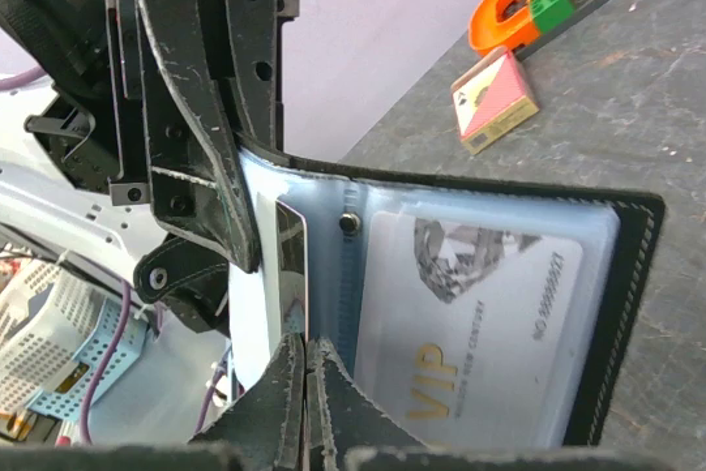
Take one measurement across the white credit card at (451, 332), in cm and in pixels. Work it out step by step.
Real size: about 5.7 cm
Edge pixels: (360, 323), (567, 344)
Size in the image = sqrt((567 - 360)^2 + (344 - 323)^2) = 208 px
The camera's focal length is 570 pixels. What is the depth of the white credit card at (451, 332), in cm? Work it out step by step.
Distance from the camera = focal length * real size / size in the image = 570 * 5.7 / 208 = 15.6 cm
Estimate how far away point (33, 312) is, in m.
0.92
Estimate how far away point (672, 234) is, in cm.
30.9
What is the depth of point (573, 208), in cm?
13.8
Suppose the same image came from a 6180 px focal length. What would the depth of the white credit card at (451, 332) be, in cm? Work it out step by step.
Distance from the camera = focal length * real size / size in the image = 6180 * 5.7 / 208 = 169.4 cm
